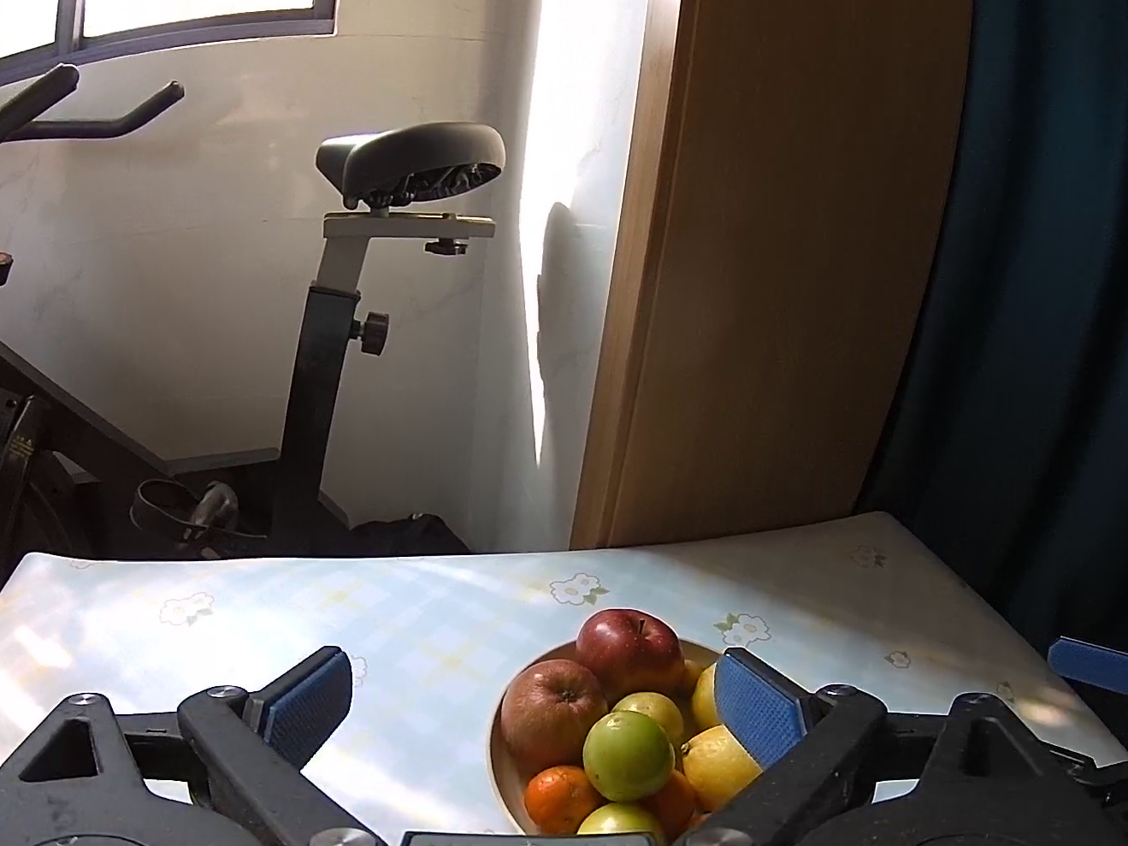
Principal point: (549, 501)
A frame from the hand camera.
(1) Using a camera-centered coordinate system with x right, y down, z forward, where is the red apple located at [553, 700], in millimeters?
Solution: [11, 108, 343]
